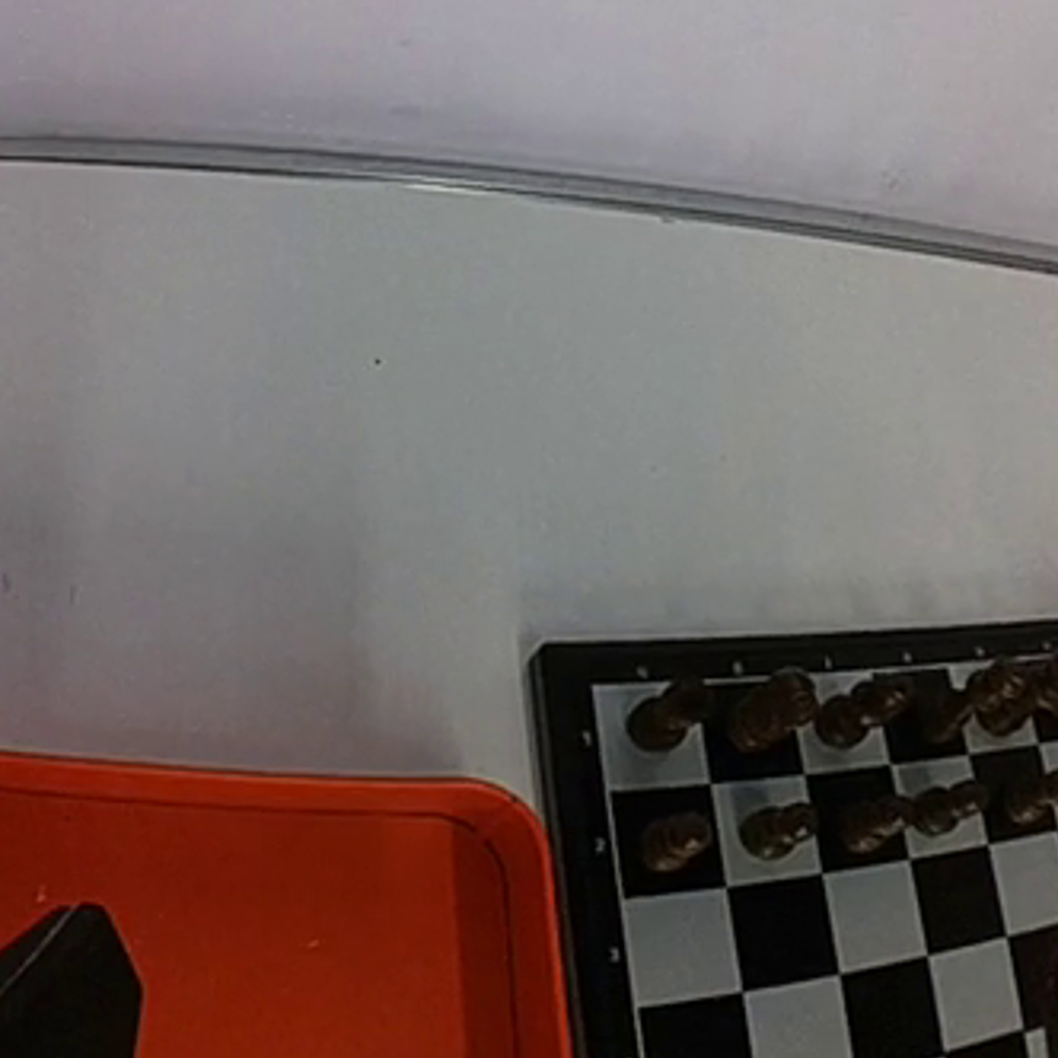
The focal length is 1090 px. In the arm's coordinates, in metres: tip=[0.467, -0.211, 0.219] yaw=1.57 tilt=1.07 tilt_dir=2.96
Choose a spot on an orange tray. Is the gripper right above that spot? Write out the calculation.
Orange tray: at (345, 954)
Where the gripper would land: (344, 1036)
Error right in the picture: about -0.001 m
Error up in the picture: about 0.023 m
Picture right, in the arm's axes = (cos(yaw), sin(yaw)) = (cos(1.57), sin(1.57)) = (0.001, 1.000)
Picture up, in the arm's axes = (-sin(yaw), cos(yaw)) = (-1.000, 0.001)
Move = error right * picture right + error up * picture up = -0.001 * (0.001, 1.000) + 0.023 * (-1.000, 0.001) = (-0.023, -0.001) m
Goal = tip + move = (0.467, -0.211) + (-0.023, -0.001) = (0.444, -0.212) m
Distance to move = sqrt((-0.023)^2 + (-0.001)^2) = 0.023 m
Lined up (within 0.02 m)? 0.023 >= 0.02, so no
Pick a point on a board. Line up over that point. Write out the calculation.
Board: at (814, 1021)
Where the gripper would land: (344, 1036)
Error right in the picture: about 0.131 m
Error up in the picture: about 0.006 m
Picture right, in the arm's axes = (cos(yaw), sin(yaw)) = (cos(1.57), sin(1.57)) = (0.001, 1.000)
Picture up, in the arm's axes = (-sin(yaw), cos(yaw)) = (-1.000, 0.001)
Move = error right * picture right + error up * picture up = 0.131 * (0.001, 1.000) + 0.006 * (-1.000, 0.001) = (-0.006, 0.131) m
Goal = tip + move = (0.467, -0.211) + (-0.006, 0.131) = (0.461, -0.080) m
Distance to move = sqrt((-0.006)^2 + 0.131^2) = 0.131 m
Lined up before the move (within 0.02 m)? 0.131 >= 0.02, so no
